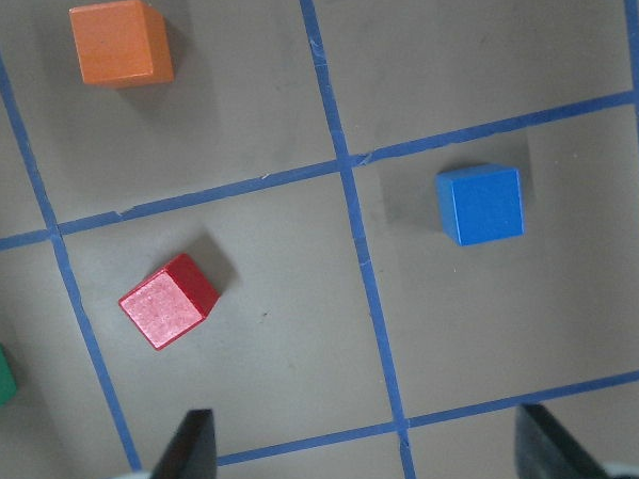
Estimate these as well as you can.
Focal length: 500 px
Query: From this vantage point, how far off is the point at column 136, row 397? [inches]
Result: 17.5 in
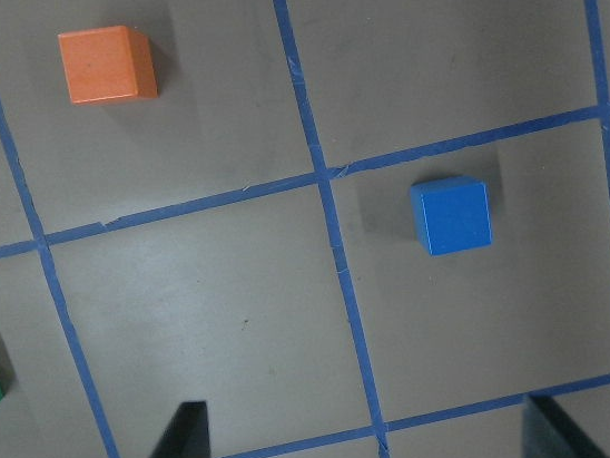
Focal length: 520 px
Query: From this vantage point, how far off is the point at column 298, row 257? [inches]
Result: 17.5 in
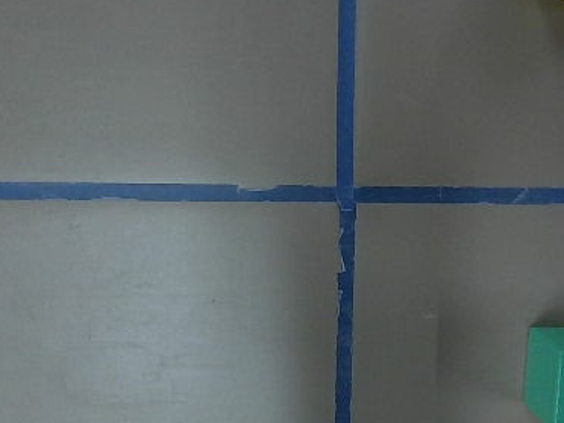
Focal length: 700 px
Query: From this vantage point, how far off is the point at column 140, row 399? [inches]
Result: 16.9 in
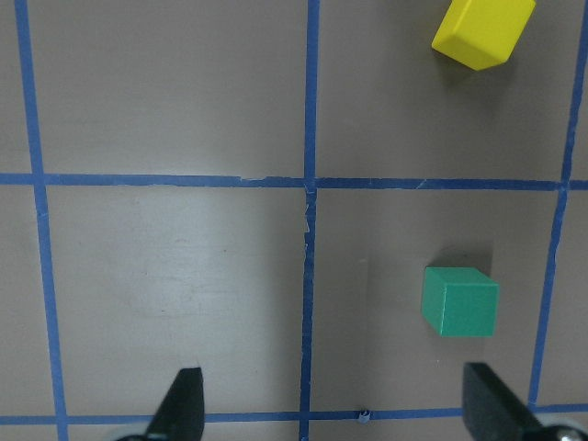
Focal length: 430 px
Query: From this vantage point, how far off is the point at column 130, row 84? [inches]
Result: 14.4 in
